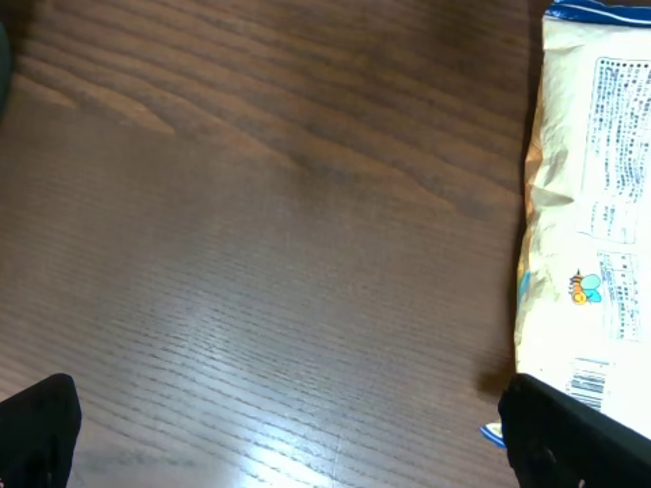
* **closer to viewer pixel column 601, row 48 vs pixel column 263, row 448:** Pixel column 601, row 48
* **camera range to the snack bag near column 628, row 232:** 21.5 centimetres
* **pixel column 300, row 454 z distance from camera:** 25.2 centimetres
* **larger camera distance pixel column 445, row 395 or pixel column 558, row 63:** Pixel column 445, row 395
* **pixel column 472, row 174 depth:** 24.5 centimetres
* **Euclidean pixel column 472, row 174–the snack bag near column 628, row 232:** 7.5 centimetres
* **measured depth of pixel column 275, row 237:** 24.4 centimetres
